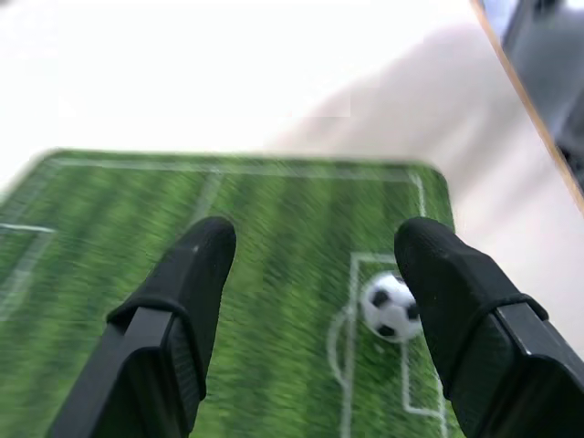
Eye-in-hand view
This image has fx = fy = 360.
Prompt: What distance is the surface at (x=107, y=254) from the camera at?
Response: 0.200 m.

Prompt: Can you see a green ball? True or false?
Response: false

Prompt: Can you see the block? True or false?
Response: false

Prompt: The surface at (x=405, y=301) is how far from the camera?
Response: It's roughly 0.136 m from the lens.

